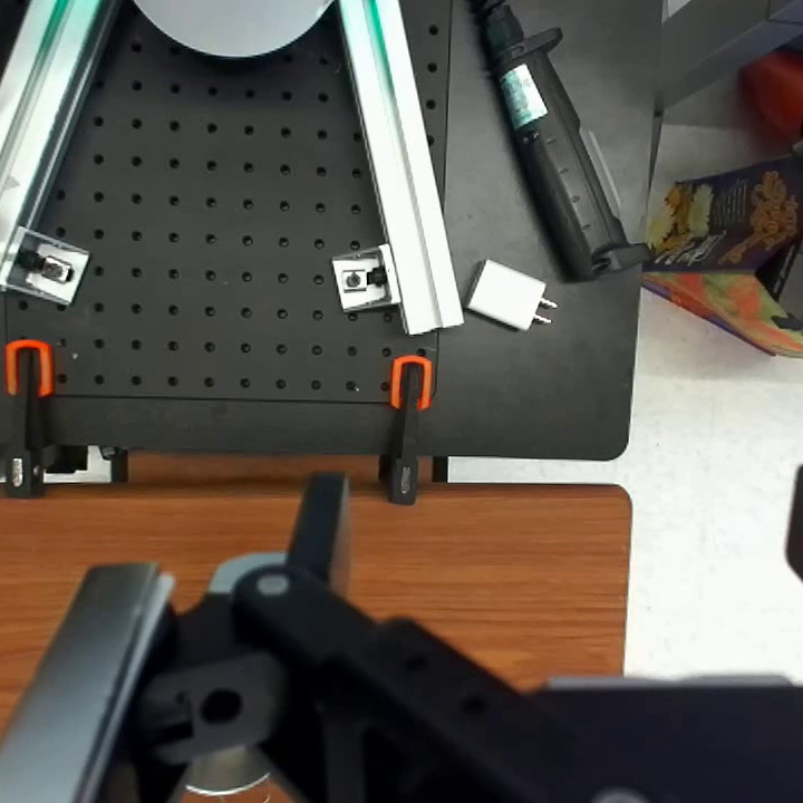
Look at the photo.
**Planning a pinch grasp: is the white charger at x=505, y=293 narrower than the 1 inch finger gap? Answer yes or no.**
No

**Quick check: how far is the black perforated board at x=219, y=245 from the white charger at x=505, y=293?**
Around 8.1 inches

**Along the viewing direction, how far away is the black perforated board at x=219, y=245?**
Around 22.8 inches

